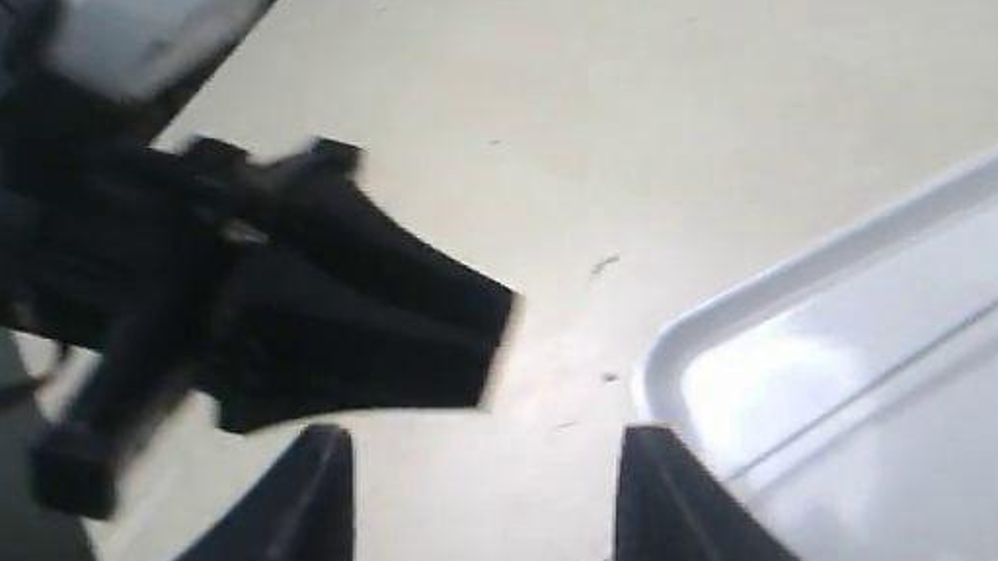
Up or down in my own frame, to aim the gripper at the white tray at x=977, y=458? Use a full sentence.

In the tool frame, the vertical direction toward the white tray at x=977, y=458 is down.

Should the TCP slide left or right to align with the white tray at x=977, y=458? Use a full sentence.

To grasp the white tray, the jaws have to slide right.

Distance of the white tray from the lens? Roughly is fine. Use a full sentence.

The white tray is at a depth of 13 in.

